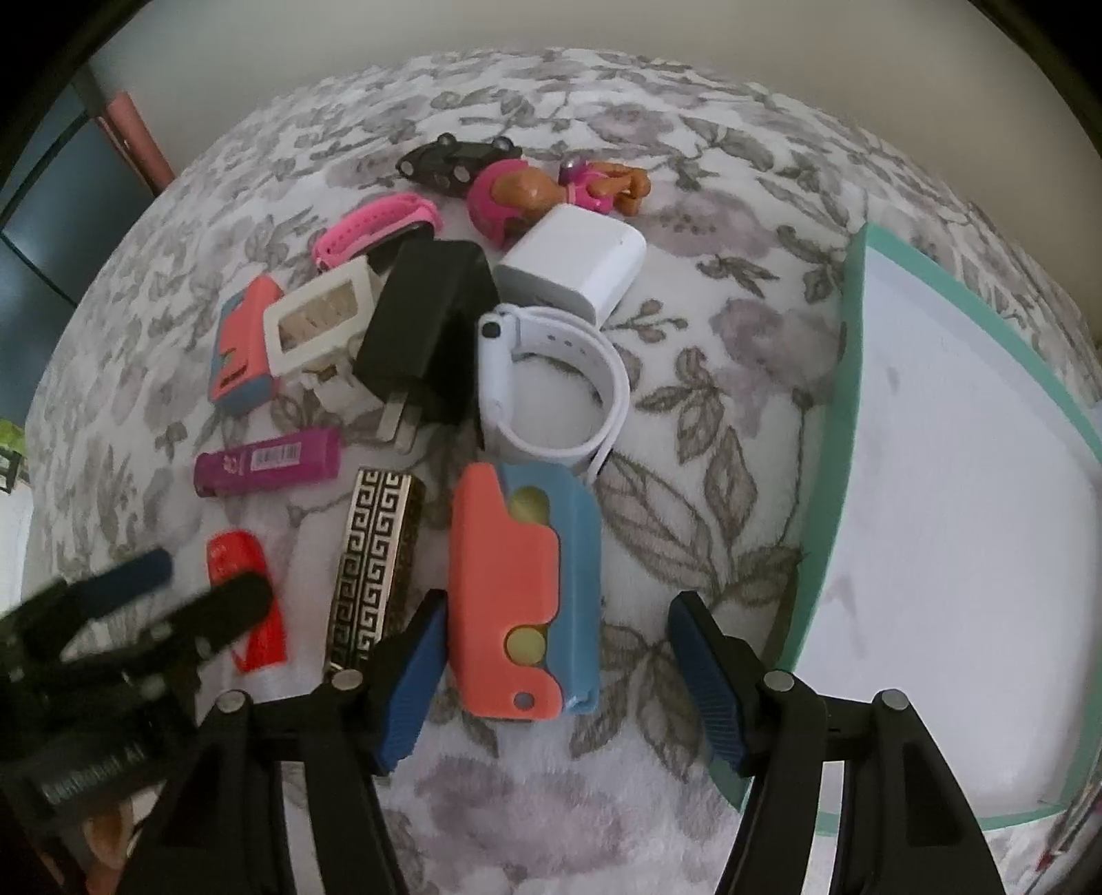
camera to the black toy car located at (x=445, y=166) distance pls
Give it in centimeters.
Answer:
Looks like 16.3 cm.
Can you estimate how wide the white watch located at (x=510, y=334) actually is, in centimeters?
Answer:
Roughly 4.5 cm.
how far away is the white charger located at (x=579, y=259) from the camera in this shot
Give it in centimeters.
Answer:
13.2 cm or so.
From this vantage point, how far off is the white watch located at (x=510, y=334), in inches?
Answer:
Its depth is about 4.8 in.
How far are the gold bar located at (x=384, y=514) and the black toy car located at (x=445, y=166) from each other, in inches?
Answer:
~6.8 in
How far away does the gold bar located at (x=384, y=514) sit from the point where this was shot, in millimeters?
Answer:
Around 122 mm.
